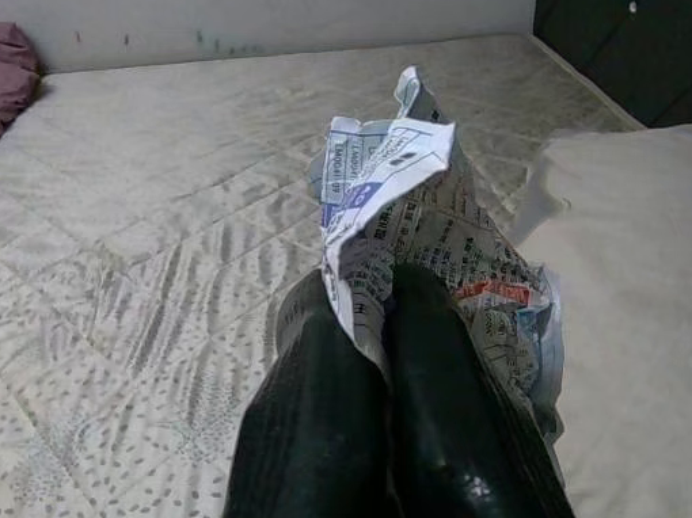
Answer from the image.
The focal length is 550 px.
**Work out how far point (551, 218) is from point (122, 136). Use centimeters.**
82.7

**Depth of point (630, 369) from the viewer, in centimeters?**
38.9

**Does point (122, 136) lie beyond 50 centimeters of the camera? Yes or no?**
yes

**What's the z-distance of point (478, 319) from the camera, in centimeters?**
11.5

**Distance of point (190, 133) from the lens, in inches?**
40.8

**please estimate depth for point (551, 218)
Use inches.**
21.2

